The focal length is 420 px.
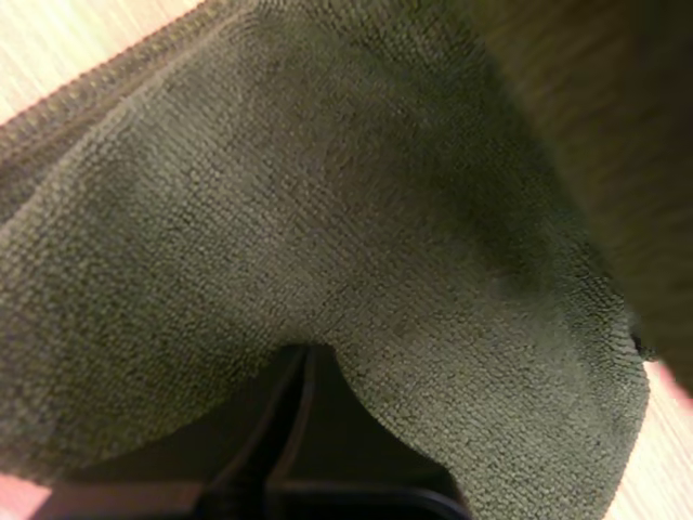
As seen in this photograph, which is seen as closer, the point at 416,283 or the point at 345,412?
the point at 345,412

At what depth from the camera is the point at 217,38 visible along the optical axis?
4.95 inches

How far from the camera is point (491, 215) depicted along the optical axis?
15.8cm

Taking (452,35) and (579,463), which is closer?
(452,35)

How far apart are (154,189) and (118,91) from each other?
3.2 cm

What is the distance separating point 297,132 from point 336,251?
0.040 m

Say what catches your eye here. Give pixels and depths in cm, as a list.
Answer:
- towel (325, 218): 13.5 cm

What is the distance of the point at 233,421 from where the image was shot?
0.276 feet

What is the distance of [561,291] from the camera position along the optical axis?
6.66 inches

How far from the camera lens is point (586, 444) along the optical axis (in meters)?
0.168

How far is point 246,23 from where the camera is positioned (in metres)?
0.128

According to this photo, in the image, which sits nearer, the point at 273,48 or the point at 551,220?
the point at 273,48

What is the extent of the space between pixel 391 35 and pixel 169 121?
7.7cm

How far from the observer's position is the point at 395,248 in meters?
0.144

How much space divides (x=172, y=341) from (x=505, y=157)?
0.423 feet

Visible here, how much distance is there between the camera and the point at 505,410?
157mm

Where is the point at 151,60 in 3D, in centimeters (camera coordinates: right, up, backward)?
(-5.9, 5.7, -12.0)

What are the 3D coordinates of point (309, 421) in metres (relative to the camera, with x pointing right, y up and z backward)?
(-0.009, -0.034, -0.085)
